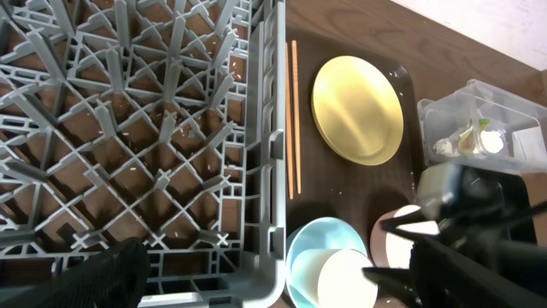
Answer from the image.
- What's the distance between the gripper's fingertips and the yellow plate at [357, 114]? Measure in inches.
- 16.0 in
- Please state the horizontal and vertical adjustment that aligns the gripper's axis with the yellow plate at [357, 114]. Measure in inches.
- 5.4 in to the right and 2.8 in down
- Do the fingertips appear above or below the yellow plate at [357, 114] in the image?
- below
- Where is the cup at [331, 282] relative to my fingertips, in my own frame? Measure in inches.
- 2.2 in to the right, 6.7 in down and 4.9 in forward
